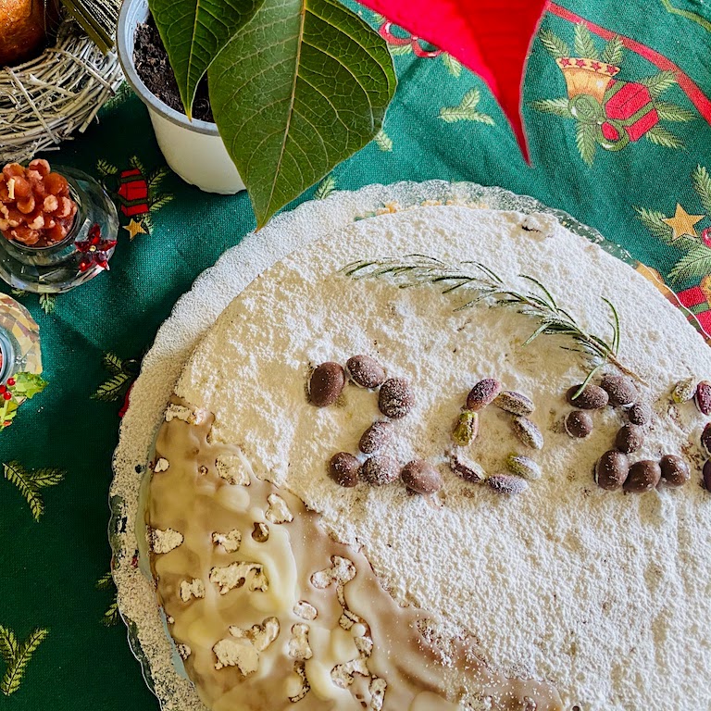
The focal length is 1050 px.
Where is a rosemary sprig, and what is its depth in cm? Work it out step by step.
Pixel: (502, 297)
Edges: (345, 266), (641, 380)
Span in the image = √((641 − 345)² + (380 − 266)²) = 317 px
True span ≈ 12.4 cm
Depth = focal length × true span ÷ span in the image = 1050 × 12.4 ÷ 317 = 41.1 cm
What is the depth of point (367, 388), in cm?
40.1
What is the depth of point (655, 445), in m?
0.403
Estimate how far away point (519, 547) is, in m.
0.390
